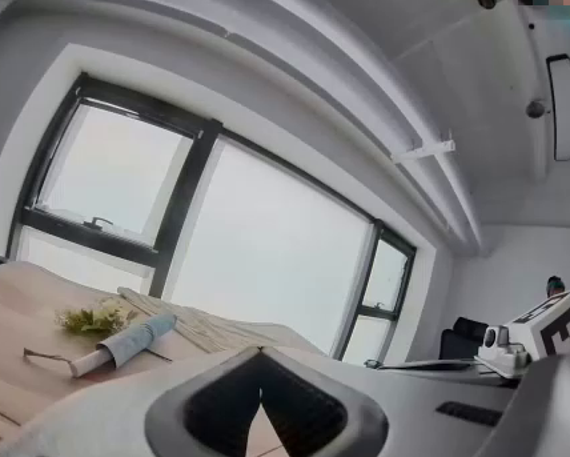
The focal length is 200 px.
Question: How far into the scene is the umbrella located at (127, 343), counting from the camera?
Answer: 318 millimetres

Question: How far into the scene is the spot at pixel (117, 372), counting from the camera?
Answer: 265 millimetres

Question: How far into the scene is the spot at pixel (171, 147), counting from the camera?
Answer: 1074 millimetres

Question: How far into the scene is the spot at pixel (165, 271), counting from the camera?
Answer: 965 millimetres

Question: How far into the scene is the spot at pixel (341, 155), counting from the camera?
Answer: 1318 millimetres

